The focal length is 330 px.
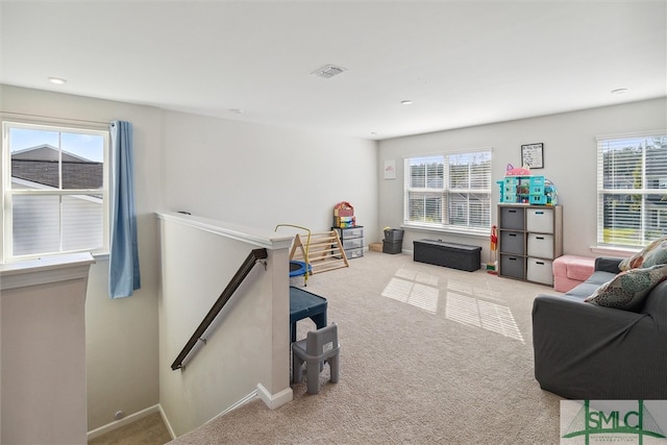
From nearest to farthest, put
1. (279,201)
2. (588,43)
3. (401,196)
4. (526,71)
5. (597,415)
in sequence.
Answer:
(597,415), (588,43), (526,71), (279,201), (401,196)

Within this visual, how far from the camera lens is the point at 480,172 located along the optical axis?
5.80m

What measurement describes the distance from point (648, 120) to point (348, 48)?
13.4 ft

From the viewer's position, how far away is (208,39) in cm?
239

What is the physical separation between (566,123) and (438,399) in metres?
4.50

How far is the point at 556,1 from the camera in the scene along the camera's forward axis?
1977 mm

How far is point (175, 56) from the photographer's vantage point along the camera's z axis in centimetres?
269

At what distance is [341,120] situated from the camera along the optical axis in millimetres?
5223

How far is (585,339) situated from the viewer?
1976 mm

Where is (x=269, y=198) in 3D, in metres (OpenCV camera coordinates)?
(-1.10, -0.41, 5.64)

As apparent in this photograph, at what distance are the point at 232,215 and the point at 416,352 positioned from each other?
3.56 m

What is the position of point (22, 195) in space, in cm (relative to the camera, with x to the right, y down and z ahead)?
(-334, -29, 351)

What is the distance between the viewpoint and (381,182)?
7.41m

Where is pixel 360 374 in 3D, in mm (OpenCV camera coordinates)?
(200, 1145, 2465)

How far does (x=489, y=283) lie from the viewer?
4.80m

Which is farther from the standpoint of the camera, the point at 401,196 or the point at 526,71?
the point at 401,196

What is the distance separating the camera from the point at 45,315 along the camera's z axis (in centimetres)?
142

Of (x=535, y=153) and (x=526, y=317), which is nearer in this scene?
(x=526, y=317)

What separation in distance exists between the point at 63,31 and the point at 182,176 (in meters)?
2.46

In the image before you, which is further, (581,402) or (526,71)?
(526,71)

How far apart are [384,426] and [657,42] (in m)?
3.42

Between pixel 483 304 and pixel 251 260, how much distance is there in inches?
122

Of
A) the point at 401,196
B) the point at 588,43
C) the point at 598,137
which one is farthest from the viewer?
the point at 401,196
